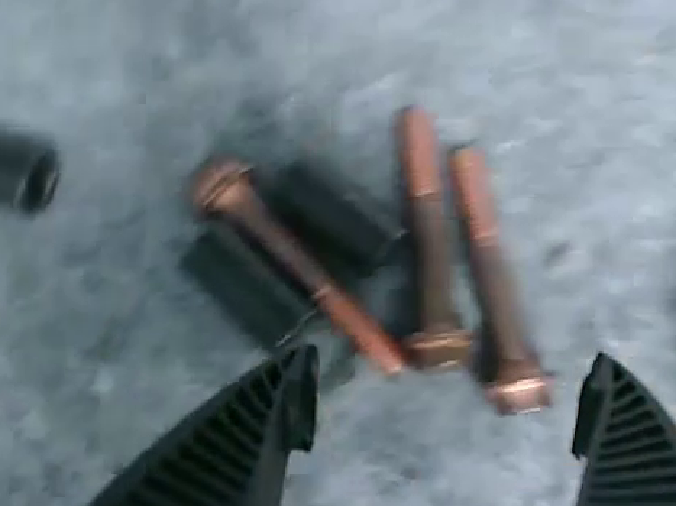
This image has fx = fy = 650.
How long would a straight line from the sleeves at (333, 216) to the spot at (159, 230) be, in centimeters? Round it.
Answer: Best guess: 5 centimeters.
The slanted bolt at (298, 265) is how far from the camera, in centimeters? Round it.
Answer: Estimated at 17 centimeters.
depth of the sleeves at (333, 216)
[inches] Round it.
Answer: It's 7 inches away.
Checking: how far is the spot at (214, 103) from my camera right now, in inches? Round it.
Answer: About 7 inches.
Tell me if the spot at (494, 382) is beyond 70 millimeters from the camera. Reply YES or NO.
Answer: YES
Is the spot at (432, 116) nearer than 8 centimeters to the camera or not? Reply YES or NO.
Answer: NO
